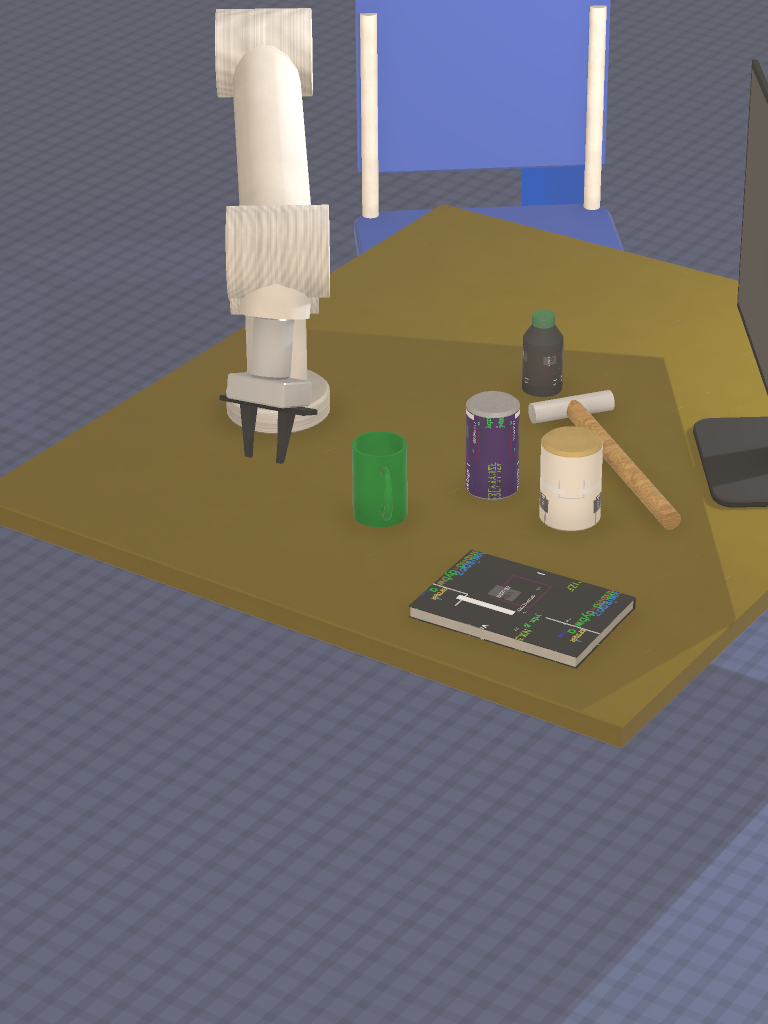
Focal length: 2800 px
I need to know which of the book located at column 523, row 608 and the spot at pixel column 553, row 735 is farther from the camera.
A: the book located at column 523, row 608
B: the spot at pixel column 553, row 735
B
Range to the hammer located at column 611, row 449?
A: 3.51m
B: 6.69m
A
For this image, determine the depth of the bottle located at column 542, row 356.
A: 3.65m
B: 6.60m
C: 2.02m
A
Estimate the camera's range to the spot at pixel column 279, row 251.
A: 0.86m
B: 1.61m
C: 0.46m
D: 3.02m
D
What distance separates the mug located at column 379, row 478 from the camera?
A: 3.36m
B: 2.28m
A
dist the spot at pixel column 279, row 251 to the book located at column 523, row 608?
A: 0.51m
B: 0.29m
A
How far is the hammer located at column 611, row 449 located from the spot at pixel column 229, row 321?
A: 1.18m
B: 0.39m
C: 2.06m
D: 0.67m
C
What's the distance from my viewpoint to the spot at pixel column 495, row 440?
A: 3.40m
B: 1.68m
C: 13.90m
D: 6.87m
A
